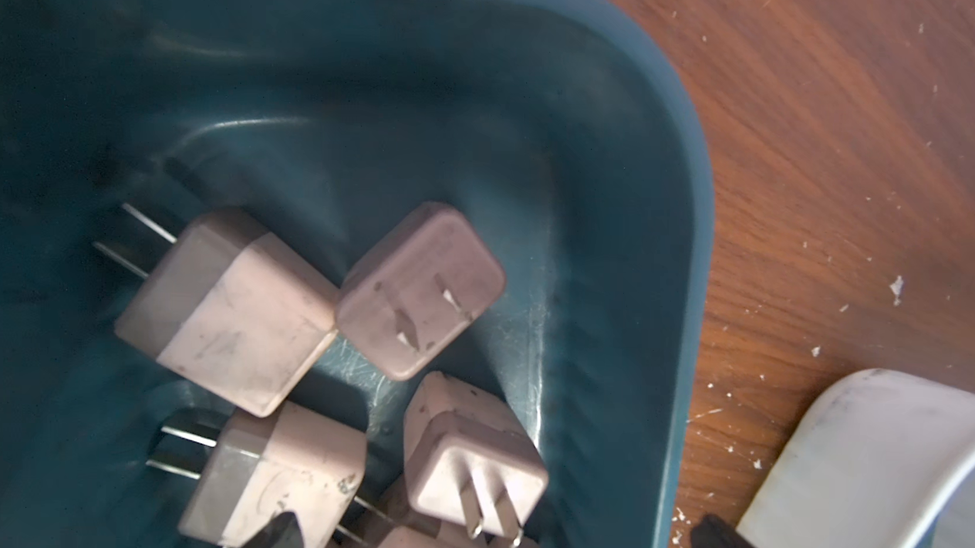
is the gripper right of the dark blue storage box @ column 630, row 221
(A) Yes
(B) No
B
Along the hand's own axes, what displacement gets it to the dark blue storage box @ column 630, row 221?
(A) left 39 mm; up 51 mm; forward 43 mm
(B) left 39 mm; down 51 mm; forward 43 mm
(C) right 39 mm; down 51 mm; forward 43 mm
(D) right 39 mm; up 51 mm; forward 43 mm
D
